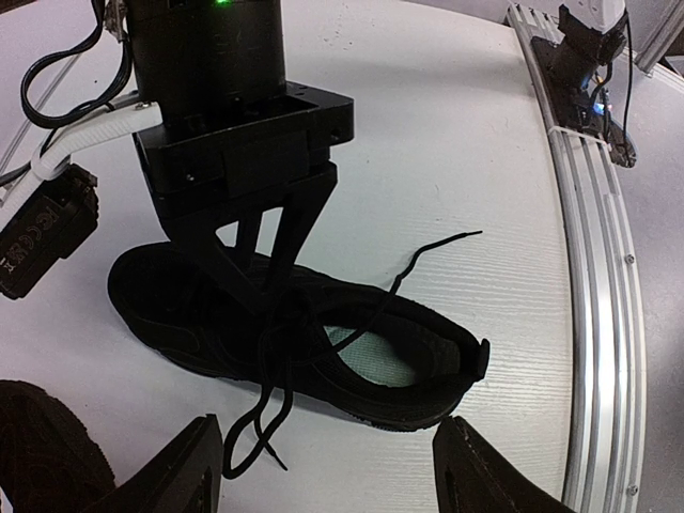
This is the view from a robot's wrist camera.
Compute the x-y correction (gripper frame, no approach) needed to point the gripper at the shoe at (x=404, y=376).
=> right: 4.6 centimeters, down: 8.6 centimeters
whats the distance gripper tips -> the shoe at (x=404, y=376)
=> 14.5 centimeters
